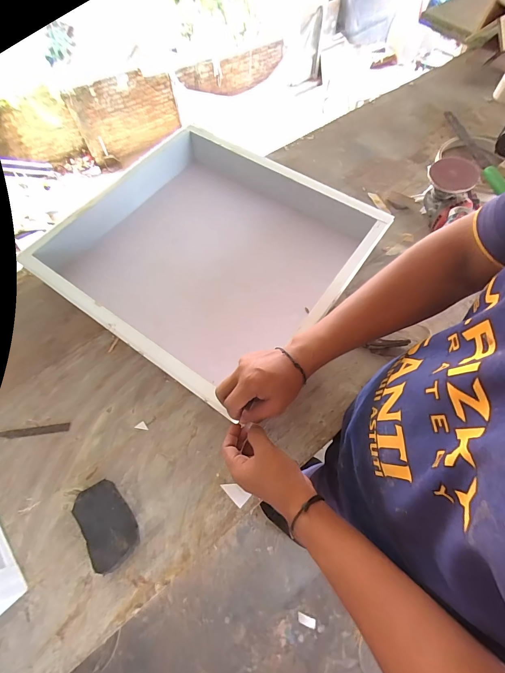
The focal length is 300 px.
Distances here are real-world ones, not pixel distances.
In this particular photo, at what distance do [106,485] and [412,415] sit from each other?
418 mm

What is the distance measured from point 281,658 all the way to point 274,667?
0.043m

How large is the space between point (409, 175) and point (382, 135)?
0.461ft

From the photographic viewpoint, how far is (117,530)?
41.1cm

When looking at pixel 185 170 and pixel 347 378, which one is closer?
pixel 347 378

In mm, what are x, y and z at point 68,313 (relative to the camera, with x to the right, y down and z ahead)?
(-347, -43, 570)

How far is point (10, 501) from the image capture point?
44.9 cm

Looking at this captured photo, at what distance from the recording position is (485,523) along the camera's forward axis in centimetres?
17.1

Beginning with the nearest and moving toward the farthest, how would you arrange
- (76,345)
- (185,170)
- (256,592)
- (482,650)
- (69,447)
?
(482,650), (69,447), (76,345), (185,170), (256,592)

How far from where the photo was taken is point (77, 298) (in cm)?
49.3

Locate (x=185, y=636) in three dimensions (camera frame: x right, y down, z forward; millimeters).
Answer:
(-235, 1052, 1058)

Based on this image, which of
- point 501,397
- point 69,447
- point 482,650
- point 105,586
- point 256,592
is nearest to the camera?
point 501,397

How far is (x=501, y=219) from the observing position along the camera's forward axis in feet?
0.903

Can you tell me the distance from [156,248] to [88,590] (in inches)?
21.84

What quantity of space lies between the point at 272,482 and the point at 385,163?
2.560ft

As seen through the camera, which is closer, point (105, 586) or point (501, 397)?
point (501, 397)

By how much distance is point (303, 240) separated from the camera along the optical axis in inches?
24.62

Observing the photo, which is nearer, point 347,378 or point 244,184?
point 347,378

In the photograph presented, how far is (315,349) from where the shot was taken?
375 mm

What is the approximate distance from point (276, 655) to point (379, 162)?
1479 mm

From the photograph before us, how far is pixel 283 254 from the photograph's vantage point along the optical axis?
24.63 inches

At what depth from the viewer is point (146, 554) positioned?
0.411m

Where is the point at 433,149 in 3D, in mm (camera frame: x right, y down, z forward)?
(463, -478, 774)
